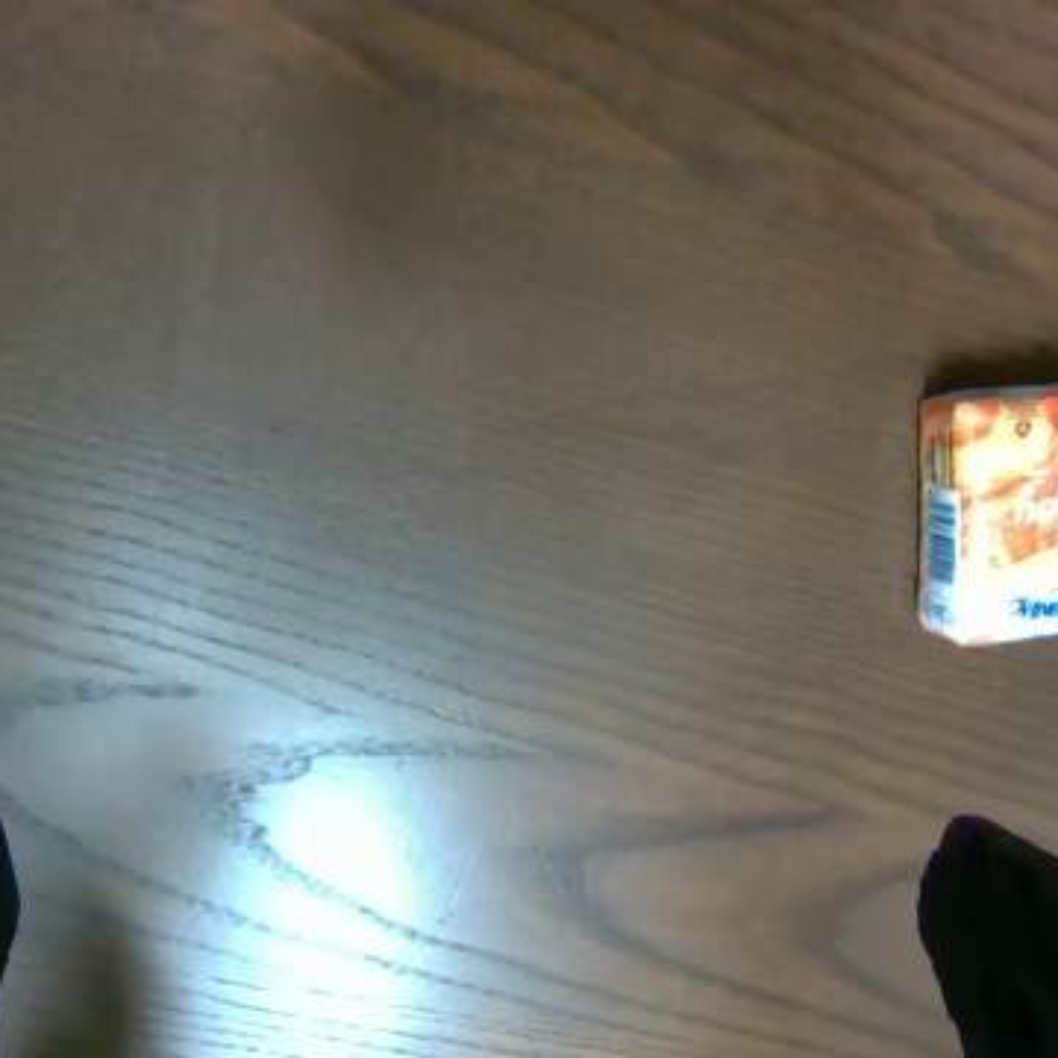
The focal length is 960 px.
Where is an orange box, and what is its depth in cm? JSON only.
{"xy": [1024, 445], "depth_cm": 27.4}
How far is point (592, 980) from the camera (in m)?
0.326
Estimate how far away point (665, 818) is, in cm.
31.5
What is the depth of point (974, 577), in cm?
28.0
